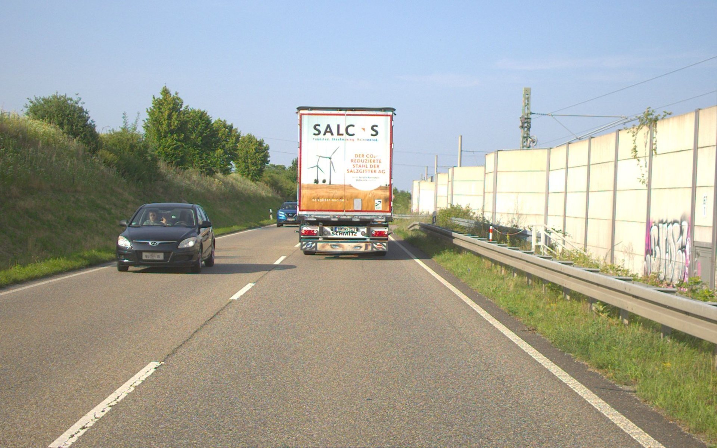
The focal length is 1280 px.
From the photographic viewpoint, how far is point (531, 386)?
35.1 ft

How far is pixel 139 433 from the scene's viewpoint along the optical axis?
8221mm

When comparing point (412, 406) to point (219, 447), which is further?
point (412, 406)

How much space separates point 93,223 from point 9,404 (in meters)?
35.6

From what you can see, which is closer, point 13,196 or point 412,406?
point 412,406

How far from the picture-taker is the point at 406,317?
16924 millimetres

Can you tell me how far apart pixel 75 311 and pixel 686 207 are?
22.5 metres

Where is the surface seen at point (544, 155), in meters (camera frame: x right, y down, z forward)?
(8.80, -2.98, 59.81)

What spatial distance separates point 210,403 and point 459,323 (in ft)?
23.3

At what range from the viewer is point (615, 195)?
4524cm

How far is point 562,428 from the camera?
28.8 feet

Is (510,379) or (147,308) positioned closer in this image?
(510,379)

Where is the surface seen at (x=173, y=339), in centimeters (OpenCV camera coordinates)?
(-197, 128, 1374)

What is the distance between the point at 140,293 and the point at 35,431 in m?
11.8

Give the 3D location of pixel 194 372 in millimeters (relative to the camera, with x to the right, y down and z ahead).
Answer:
(-1411, 1317, 11120)

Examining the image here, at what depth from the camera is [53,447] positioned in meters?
7.66

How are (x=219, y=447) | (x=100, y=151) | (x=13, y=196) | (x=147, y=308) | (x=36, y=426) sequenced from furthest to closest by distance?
(x=100, y=151), (x=13, y=196), (x=147, y=308), (x=36, y=426), (x=219, y=447)

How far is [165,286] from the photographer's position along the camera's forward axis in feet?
71.8

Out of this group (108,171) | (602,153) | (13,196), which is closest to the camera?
(13,196)

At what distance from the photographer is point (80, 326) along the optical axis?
14.9 m

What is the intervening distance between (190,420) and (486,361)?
4.39m

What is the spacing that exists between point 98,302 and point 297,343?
5.76 metres

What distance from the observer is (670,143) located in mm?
37393
